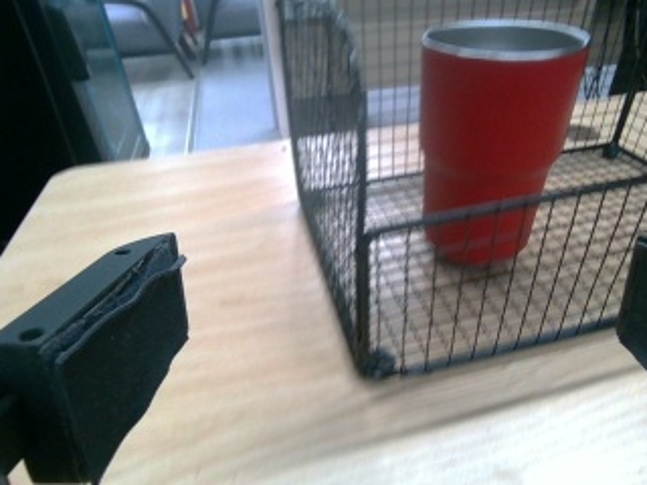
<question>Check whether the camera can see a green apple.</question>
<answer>No.</answer>
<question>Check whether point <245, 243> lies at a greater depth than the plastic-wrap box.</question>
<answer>I don't see a plastic-wrap box.</answer>
<question>Depth to point <621, 413>, please. In mm, please. A rough figure will do. Answer in a sentence.</question>
<answer>Point <621, 413> sits 203 mm from the camera.</answer>
<question>Give the pixel coordinates of a red tumbler.</question>
<answer><494, 142></answer>
<question>How far are point <427, 39> and point <401, 395> from each other (mm)? A rough figure will do. Answer in a sentence.</question>
<answer>The 3D distance between point <427, 39> and point <401, 395> comes to 187 mm.</answer>
